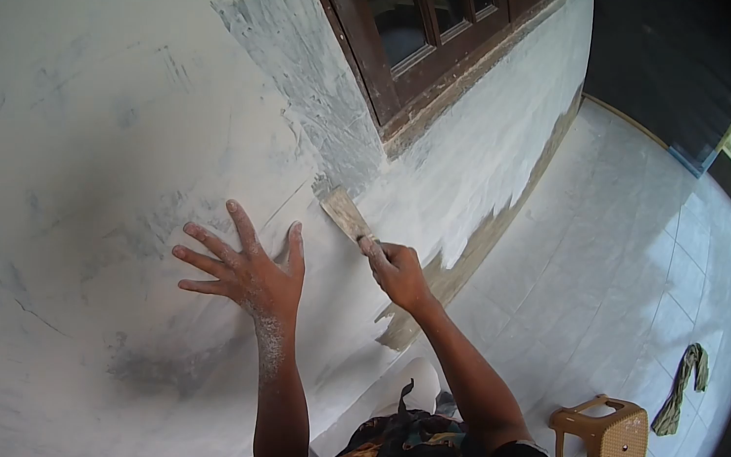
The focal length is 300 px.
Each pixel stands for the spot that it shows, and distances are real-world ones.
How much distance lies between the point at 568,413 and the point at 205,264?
4.867 ft

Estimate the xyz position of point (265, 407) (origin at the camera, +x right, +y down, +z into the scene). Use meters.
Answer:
(-0.130, 0.240, 0.335)

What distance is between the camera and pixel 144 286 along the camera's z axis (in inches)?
10.00

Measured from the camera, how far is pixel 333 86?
30.7 centimetres

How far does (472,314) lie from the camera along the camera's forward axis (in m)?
1.420

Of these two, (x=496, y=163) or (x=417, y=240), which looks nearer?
(x=417, y=240)

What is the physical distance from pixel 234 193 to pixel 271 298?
132 millimetres

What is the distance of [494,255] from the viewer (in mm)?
1529

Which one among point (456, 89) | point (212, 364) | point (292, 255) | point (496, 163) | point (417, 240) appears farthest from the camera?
point (496, 163)

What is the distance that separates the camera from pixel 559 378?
109.7 cm

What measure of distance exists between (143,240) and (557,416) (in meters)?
1.585

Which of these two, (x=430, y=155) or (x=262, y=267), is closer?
(x=262, y=267)

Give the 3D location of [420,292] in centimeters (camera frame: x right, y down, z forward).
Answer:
(7.8, 8.8, 40.7)

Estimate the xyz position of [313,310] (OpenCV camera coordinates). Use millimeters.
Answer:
(-94, 150, 531)

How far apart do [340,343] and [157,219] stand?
0.613 m

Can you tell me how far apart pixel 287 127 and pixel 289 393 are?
32.4 centimetres

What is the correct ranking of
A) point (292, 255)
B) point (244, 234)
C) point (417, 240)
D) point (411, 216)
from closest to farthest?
point (244, 234), point (292, 255), point (411, 216), point (417, 240)

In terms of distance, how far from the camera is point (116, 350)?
25.0 centimetres

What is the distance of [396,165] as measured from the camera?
466 mm

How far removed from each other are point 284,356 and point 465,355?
9.58 inches

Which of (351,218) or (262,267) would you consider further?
(351,218)

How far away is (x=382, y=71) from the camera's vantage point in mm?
384

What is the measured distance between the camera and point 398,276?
40.3 cm
